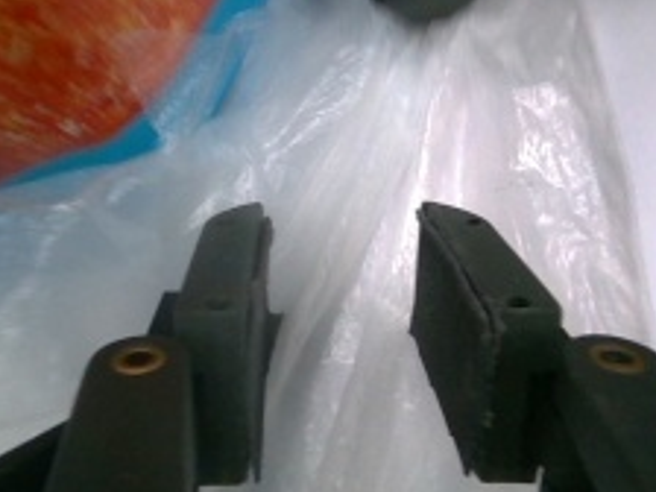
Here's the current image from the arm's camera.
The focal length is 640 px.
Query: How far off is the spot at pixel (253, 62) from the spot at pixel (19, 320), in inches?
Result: Just about 2.9 inches.
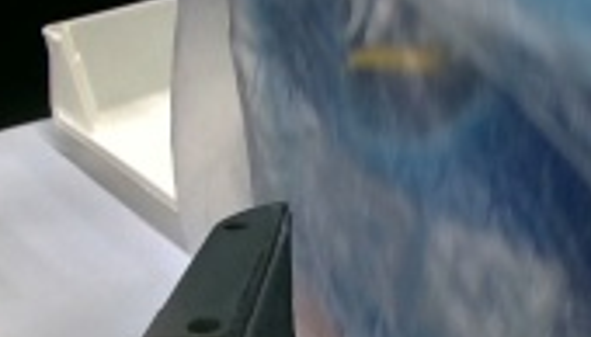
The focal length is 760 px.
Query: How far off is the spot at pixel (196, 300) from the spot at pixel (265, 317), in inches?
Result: Just about 0.3 inches.
